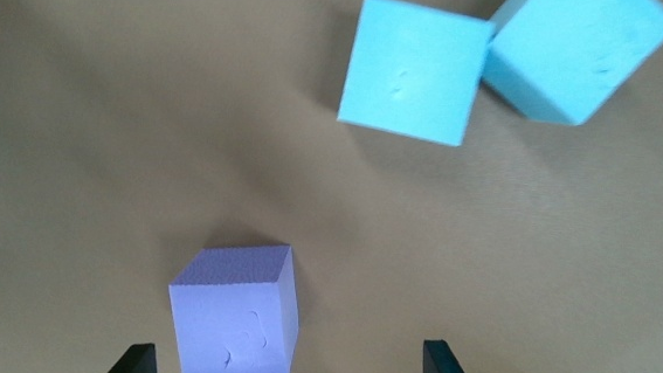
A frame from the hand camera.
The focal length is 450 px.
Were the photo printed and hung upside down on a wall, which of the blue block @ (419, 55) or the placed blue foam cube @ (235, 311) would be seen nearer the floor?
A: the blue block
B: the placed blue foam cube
A
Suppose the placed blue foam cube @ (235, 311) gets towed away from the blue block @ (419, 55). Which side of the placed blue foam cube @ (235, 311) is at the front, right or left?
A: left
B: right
A
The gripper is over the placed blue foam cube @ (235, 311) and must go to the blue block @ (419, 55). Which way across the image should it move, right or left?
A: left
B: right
B
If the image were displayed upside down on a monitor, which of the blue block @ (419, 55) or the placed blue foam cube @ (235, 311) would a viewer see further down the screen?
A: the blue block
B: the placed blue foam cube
A
